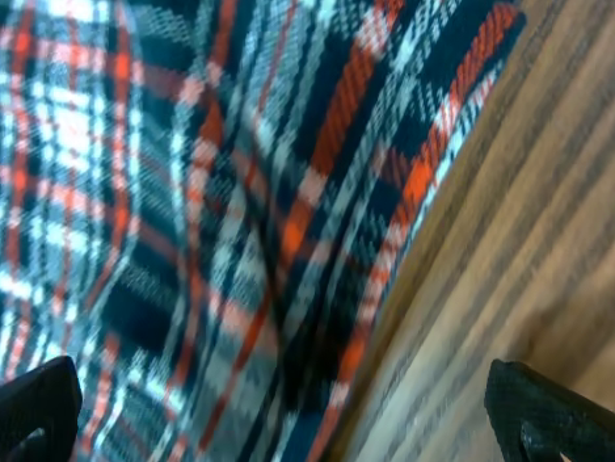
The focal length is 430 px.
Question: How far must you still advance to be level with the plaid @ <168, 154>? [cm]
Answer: ~1.3 cm

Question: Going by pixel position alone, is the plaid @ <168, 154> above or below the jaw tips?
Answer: above

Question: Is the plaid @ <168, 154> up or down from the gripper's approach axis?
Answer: up

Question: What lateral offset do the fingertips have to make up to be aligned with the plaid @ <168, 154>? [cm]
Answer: 2.6 cm to the left

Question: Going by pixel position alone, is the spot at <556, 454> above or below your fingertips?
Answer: below

